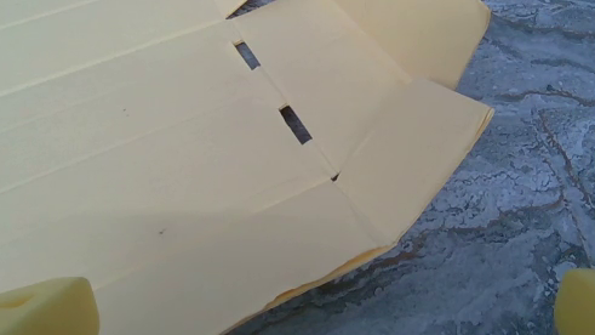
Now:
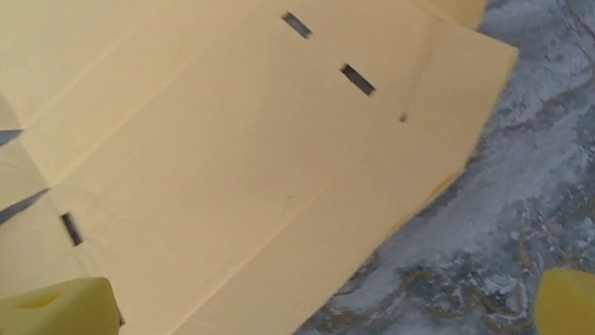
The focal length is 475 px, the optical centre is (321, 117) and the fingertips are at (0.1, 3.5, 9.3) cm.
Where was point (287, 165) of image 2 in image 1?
[175, 194]
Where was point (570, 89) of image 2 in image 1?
[532, 206]
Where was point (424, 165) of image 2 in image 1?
[345, 229]
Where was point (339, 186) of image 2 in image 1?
[230, 238]
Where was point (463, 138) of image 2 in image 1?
[404, 204]
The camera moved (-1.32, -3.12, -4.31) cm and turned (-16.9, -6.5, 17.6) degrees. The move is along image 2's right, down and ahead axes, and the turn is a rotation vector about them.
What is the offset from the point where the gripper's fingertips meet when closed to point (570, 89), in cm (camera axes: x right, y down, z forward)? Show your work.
In image 1: (532, 206)
Lens distortion: small
Without the rotation = (532, 206) rotated by (16.9, 6.5, -17.6) degrees = (598, -14)
Shift in y = -14 - 89 = -103 px
Pixels from centre = -14 - 117 = -131 px
Depth = (focal length * move down - pixels from centre * move ahead) / shift = (475 * (-3.12) - (-131) * (-4.31)) / (-103) = (-1482 - 564.61) / (-103) = -2046.61 / (-103) = 19.9 cm
Right of the camera = (x - centre x) * depth / focal length = (570 - 321) * 19.9 / 475 = 10.4 cm
Down from the camera = (y - centre y) * depth / focal length = (89 - 117) * 19.9 / 475 = -1.2 cm
From the fingertips = (right, down, depth) - fingertips = (10.4, -1.2, 19.9) - (0.1, 3.5, 9.3) = (10.3, -4.7, 10.6) cm
Is that point where the fingertips would close? no
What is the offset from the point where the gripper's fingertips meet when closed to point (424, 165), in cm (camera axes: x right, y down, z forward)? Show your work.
In image 1: (345, 229)
Lens distortion: small
Without the rotation = (345, 229) rotated by (16.9, 6.5, -17.6) degrees = (409, 69)
Shift in y = 69 - 165 = -96 px
Pixels from centre = 69 - 117 = -48 px
Depth = (focal length * move down - pixels from centre * move ahead) / shift = (475 * (-3.12) - (-48) * (-4.31)) / (-96) = (-1482 - 206.88) / (-96) = -1688.88 / (-96) = 17.6 cm
Right of the camera = (x - centre x) * depth / focal length = (424 - 321) * 17.6 / 475 = 3.8 cm
Down from the camera = (y - centre y) * depth / focal length = (165 - 117) * 17.6 / 475 = 1.8 cm
From the fingertips = (right, down, depth) - fingertips = (3.8, 1.8, 17.6) - (0.1, 3.5, 9.3) = (3.7, -1.7, 8.3) cm
Is that point where the fingertips would close? no
